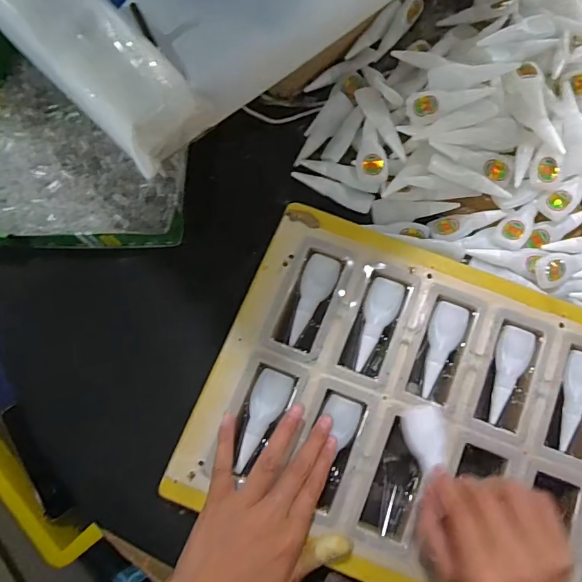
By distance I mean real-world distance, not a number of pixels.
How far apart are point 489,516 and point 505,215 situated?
28.3 cm

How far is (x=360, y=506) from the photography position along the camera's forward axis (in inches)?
14.57

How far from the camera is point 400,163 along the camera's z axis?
473 millimetres

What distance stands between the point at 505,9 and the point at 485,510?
0.510 m

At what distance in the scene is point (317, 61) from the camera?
508 mm

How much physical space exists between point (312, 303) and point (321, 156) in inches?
6.59

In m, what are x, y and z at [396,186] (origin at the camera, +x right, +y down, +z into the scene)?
(0.104, -0.102, 0.453)

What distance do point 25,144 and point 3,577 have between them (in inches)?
20.95

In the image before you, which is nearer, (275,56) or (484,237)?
(275,56)

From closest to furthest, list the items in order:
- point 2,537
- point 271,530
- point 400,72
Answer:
point 271,530
point 400,72
point 2,537

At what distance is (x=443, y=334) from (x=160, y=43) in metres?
0.311

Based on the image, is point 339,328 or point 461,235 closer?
point 339,328

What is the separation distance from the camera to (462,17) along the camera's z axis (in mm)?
522

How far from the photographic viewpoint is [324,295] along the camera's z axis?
1.392 feet

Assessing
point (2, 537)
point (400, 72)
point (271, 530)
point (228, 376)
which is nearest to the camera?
point (271, 530)

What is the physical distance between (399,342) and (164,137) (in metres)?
0.245

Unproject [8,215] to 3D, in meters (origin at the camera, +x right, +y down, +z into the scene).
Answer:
(-0.263, -0.070, 0.483)

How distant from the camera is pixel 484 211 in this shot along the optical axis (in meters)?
0.456

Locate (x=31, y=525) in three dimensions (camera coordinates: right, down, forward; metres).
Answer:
(-0.306, 0.280, 0.594)

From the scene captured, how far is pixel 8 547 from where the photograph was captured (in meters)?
0.661

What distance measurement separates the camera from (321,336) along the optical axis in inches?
16.13

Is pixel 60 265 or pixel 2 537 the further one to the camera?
pixel 2 537

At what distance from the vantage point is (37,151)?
50.3 centimetres
